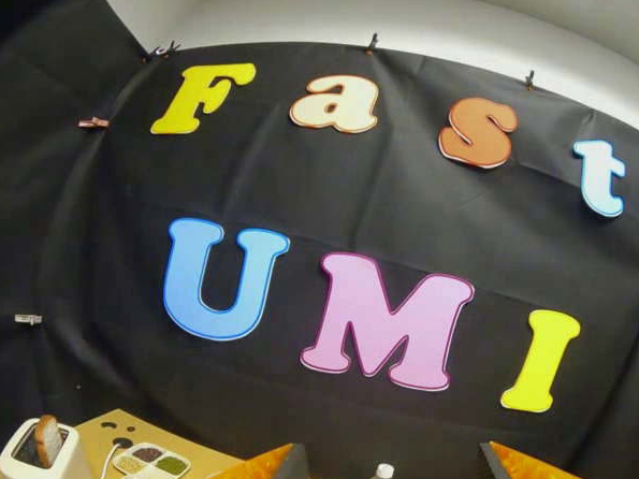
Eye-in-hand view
What's nearer the camera in this picture, the white divided dish at (153,465) or point (354,465)?
(1) the white divided dish at (153,465) (2) point (354,465)
(1) the white divided dish at (153,465)
I want to know how far point (310,208) is from the camera.
(1) 150.2 centimeters (2) 83.3 centimeters
(2) 83.3 centimeters
What's the 3D distance point (488,178) to the white divided dish at (153,465)?
(1) 110.6 centimeters (2) 207.0 centimeters (3) 387.1 centimeters
(1) 110.6 centimeters
Please tell me the depth of point (350,107) as seen from the camera.
(1) 42.5 centimeters (2) 176.1 centimeters (3) 86.6 centimeters
(3) 86.6 centimeters
please estimate depth for point (375,451)
(1) 305.2 centimeters (2) 640.9 centimeters (3) 69.2 centimeters (4) 145.4 centimeters
(3) 69.2 centimeters
I need to know if point (287,182) is closer than 190 centimeters to the camera.
(1) Yes (2) No
(1) Yes
From this vantage point, how far off is point (534,222)?
(1) 72.5 centimeters (2) 116.8 centimeters
(1) 72.5 centimeters
